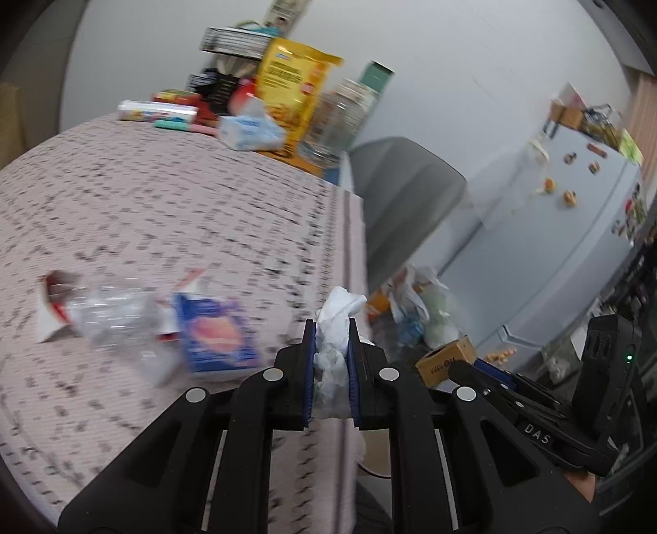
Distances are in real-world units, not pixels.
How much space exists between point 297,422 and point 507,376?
0.209 m

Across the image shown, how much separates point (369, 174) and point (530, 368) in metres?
1.455

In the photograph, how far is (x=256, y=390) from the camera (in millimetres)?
66

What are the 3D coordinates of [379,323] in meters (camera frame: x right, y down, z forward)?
(0.253, 0.301, 1.214)

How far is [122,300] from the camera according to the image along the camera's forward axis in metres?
0.158

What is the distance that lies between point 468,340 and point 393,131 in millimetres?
908

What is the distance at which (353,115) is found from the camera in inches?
20.52

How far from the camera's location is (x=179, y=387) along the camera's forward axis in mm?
140

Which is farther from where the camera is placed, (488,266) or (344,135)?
(488,266)

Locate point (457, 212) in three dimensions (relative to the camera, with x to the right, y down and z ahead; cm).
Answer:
(60.7, -23.6, 106.3)

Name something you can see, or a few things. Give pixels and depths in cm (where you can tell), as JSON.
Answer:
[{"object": "crumpled white tissue", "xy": [336, 329], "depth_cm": 11.9}, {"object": "box", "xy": [446, 360], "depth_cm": 18.1}, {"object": "crushed clear plastic bottle", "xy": [111, 312]}]

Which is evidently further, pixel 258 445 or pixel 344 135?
pixel 344 135

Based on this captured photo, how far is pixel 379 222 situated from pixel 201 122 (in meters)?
0.659

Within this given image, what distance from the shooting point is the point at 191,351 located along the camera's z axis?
0.463 feet

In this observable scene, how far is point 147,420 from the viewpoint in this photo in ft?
0.363

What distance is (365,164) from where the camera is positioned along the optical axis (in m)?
0.895

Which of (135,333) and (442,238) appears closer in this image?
(135,333)

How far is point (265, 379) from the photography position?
7.2 cm
